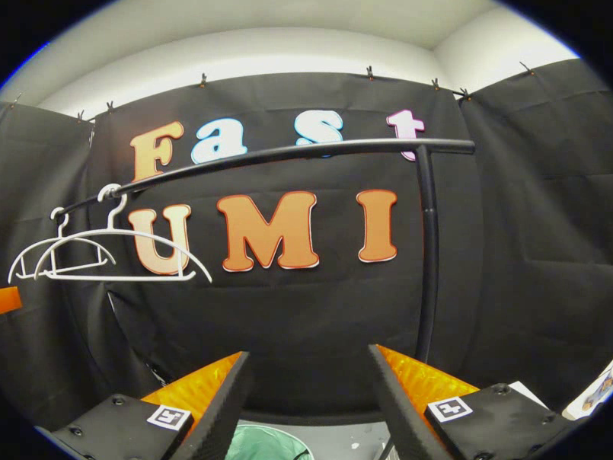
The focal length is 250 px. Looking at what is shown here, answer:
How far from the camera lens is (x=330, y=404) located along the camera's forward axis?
3.326ft

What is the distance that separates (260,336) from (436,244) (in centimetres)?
96.4

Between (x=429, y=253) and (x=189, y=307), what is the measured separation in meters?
1.038

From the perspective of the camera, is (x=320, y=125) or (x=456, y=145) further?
(x=320, y=125)

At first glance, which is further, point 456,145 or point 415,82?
point 415,82

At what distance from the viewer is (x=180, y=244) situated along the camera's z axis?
0.914 meters

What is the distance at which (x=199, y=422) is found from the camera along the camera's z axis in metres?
0.056

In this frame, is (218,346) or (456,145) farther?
(218,346)

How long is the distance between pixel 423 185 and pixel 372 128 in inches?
34.05

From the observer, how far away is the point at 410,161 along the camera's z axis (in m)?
0.956

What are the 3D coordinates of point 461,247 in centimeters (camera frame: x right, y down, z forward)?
(71.6, 7.5, 95.9)

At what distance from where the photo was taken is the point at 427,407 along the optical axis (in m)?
0.058

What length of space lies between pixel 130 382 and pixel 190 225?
1.030 m

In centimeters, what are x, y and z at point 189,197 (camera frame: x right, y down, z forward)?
(-48.3, -16.1, 92.8)

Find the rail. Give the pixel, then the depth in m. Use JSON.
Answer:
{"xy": [300, 151], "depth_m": 0.275}

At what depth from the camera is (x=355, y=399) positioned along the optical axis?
3.324 ft

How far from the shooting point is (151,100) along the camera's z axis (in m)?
0.934

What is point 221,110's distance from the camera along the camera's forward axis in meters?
0.959
